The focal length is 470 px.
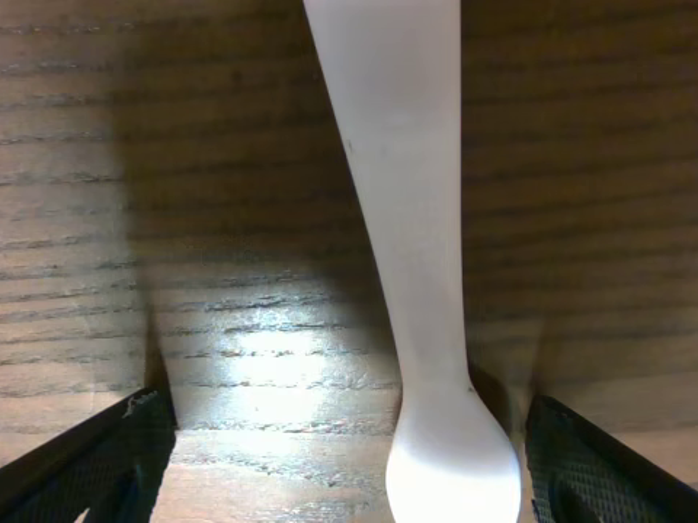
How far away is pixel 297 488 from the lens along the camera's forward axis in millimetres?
107

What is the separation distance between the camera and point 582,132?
0.241 feet

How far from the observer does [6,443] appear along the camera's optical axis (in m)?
0.101

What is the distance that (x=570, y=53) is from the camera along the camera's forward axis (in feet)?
0.225

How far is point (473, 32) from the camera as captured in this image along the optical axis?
6.8 cm

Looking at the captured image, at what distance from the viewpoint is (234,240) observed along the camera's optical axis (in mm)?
82

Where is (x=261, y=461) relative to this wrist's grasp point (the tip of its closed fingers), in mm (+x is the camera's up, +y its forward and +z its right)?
(-9, 8, -18)

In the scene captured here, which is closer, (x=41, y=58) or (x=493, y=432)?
(x=41, y=58)

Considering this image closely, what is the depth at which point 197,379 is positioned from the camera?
9.4cm

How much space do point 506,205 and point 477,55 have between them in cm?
2.4

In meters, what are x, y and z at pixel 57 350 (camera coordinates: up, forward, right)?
(-0.018, 0.091, -0.057)

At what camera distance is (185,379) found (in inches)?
3.70

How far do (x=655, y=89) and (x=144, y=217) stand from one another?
0.083m

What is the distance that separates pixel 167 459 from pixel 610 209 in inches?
3.75

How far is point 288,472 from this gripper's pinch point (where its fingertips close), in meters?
0.020

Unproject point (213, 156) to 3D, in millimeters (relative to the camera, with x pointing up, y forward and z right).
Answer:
(17, 75, -22)

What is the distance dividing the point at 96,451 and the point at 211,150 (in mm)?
49

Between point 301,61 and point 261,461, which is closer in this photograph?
point 301,61

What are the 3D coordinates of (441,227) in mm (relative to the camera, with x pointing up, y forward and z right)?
(6, 78, 15)

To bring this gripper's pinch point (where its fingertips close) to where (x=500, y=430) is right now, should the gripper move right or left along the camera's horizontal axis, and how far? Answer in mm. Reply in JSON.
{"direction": "right", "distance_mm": 32}

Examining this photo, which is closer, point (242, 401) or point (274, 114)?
point (274, 114)

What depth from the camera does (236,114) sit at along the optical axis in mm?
73

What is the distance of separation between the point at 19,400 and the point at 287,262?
0.216ft
